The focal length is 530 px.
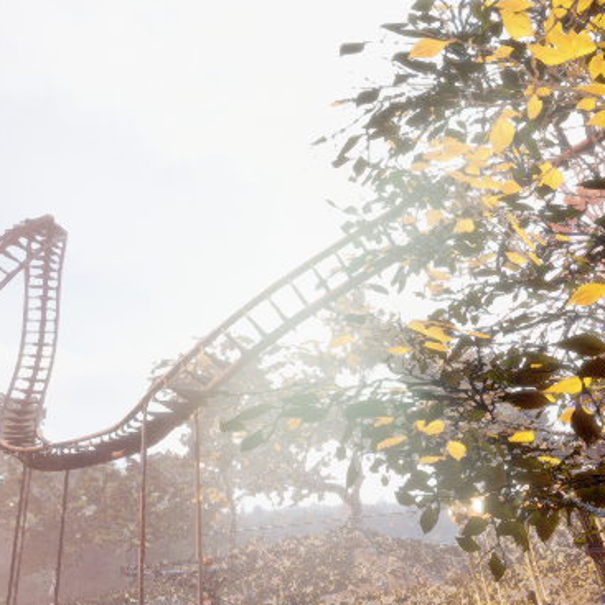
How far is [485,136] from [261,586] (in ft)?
200

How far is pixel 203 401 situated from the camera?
1890 cm

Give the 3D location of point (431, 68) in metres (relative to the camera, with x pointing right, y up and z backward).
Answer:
(0.94, 1.74, -3.79)

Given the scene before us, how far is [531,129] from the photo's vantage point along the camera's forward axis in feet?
11.1

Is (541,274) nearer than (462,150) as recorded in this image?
No

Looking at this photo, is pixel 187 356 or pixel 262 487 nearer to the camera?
pixel 187 356

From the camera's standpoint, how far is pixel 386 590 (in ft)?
160

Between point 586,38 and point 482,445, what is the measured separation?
2565 mm

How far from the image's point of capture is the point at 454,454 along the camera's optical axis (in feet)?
11.2

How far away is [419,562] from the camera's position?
194 ft

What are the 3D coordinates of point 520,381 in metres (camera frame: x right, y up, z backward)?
(1.01, -0.35, -2.54)

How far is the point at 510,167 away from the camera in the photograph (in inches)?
150

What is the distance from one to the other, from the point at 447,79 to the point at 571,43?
0.93 meters

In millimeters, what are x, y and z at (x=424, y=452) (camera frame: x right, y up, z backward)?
(946, -1147, -4292)

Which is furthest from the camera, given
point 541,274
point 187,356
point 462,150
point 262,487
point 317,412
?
point 262,487

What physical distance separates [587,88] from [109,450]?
2549 cm

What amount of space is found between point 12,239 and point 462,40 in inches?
1133

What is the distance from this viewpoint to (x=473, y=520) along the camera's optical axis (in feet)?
13.1

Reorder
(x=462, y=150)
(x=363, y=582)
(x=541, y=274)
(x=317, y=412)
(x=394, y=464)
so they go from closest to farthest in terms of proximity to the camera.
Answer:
1. (x=317, y=412)
2. (x=462, y=150)
3. (x=541, y=274)
4. (x=394, y=464)
5. (x=363, y=582)

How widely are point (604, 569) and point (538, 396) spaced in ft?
57.2

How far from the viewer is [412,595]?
42986 millimetres

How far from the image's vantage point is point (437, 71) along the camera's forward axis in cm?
384

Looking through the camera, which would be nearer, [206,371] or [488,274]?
[488,274]
